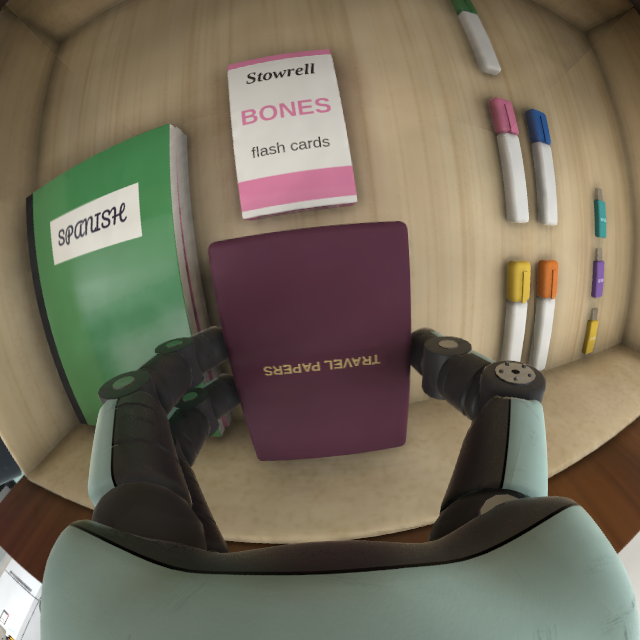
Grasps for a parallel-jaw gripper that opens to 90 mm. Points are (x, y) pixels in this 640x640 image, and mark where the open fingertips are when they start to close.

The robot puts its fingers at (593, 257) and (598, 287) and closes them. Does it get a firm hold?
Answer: No

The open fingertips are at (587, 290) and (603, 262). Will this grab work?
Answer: Yes

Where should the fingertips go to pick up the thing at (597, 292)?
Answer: [[582, 268], [607, 277]]

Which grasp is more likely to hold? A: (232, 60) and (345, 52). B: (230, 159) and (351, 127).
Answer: B

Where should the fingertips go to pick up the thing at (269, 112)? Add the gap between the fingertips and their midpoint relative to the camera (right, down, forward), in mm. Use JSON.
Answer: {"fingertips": [[228, 142], [351, 123]], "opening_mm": 90, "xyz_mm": [-22, -135, 161]}

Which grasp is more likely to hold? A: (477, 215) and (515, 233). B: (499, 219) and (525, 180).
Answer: B

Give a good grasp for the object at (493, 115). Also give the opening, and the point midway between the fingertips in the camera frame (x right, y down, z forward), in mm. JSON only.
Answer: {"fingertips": [[490, 155], [524, 162]], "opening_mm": 41, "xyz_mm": [161, -138, 166]}

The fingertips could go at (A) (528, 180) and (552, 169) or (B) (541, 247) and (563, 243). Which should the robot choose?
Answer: A

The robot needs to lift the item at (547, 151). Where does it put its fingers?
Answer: [[519, 144], [555, 155]]

